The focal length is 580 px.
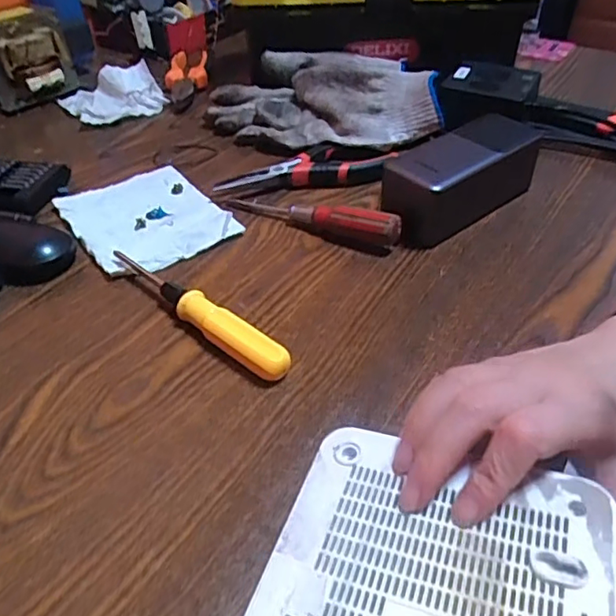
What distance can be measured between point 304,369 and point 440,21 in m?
0.398

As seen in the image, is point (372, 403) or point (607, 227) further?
point (607, 227)

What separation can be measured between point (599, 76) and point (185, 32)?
47.3 centimetres

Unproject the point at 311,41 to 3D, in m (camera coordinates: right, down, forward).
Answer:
(0.004, -0.262, 0.560)

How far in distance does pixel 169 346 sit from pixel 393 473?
0.166m

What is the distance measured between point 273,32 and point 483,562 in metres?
0.500

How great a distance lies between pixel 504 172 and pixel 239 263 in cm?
21.7

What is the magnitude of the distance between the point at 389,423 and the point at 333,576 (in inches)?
4.14

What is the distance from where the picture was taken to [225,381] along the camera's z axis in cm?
33.1

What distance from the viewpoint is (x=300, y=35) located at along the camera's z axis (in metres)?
0.554

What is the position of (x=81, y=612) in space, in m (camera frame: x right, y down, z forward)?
(-0.091, 0.122, 0.241)

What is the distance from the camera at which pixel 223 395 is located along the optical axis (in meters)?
0.324

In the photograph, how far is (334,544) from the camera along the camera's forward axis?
0.226 metres

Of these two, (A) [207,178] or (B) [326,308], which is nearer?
(B) [326,308]

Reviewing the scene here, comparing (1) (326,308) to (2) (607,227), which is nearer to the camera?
(1) (326,308)

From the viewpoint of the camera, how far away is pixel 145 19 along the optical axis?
656 mm

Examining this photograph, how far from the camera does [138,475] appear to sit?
28.9 cm

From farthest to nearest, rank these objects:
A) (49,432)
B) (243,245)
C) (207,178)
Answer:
(207,178), (243,245), (49,432)

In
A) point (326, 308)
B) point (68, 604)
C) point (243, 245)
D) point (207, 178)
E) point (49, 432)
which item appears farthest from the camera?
point (207, 178)

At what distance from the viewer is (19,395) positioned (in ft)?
1.074

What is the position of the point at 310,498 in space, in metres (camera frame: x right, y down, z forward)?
(0.001, 0.078, 0.242)

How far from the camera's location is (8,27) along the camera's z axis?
0.560 meters

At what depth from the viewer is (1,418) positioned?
0.315 meters
